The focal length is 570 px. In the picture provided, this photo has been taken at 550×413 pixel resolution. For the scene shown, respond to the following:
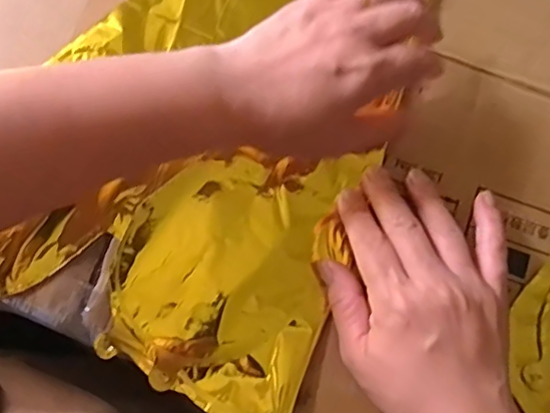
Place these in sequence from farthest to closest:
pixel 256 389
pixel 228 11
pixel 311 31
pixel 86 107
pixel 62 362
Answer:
pixel 62 362 > pixel 228 11 > pixel 256 389 > pixel 311 31 > pixel 86 107

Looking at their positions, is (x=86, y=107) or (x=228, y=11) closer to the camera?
(x=86, y=107)

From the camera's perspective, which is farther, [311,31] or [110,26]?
[110,26]

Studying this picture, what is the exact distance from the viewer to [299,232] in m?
0.35

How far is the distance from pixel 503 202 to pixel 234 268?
0.17 meters

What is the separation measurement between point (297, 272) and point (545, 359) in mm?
154

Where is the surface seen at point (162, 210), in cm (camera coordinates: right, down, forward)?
(-7.0, 0.2, 34.2)

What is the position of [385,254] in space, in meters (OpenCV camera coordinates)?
(0.058, 0.025, 0.321)

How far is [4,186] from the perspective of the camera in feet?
0.77

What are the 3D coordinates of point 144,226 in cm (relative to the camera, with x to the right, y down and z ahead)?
(-8.1, 1.2, 34.0)

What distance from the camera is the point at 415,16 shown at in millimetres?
309

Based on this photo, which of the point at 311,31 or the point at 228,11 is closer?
the point at 311,31

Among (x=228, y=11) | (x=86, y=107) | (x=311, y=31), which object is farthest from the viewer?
(x=228, y=11)

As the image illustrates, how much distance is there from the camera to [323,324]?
1.142ft

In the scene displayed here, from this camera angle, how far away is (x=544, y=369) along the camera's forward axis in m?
0.36

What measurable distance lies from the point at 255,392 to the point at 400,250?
0.376 ft

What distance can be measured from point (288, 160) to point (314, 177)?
0.80 inches

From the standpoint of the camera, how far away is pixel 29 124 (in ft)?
0.75

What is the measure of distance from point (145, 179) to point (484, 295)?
20.0 cm

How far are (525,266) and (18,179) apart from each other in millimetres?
300

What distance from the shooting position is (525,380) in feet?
1.18

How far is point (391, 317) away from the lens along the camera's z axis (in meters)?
0.31

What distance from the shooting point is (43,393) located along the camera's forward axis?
0.43 metres
